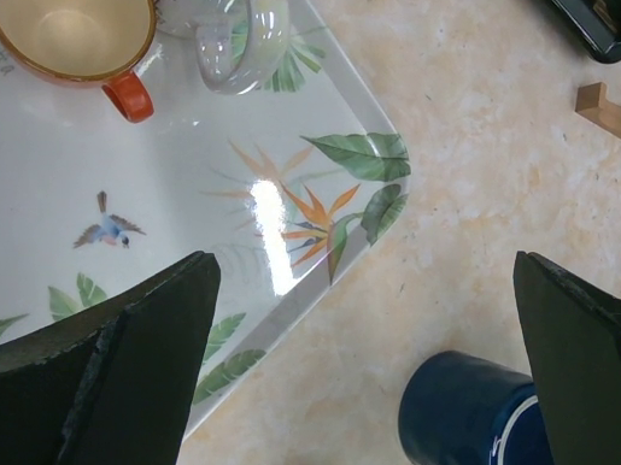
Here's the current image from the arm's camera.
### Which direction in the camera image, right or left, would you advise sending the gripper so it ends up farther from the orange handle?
right

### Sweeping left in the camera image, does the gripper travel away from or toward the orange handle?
toward

